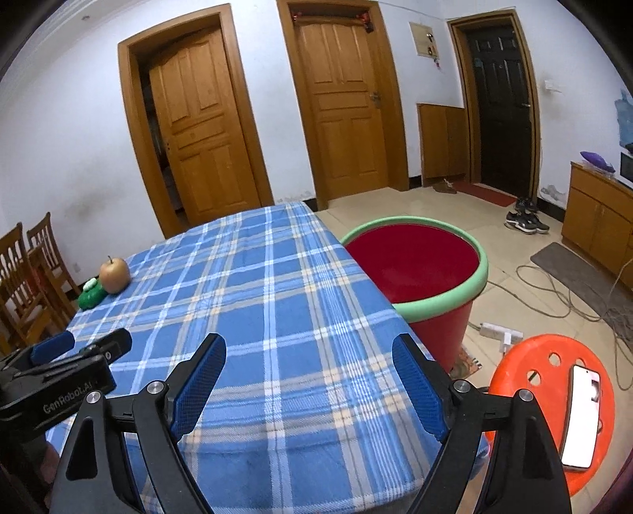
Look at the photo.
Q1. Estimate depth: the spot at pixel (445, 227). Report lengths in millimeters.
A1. 373 millimeters

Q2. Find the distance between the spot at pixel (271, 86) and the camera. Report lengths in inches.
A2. 57.7 inches

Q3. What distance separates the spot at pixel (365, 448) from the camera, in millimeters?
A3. 123 millimeters

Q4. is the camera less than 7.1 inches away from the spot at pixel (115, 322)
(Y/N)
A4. N

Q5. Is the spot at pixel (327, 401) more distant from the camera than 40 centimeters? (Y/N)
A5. N

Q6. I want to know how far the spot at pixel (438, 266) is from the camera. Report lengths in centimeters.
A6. 41.4 centimeters

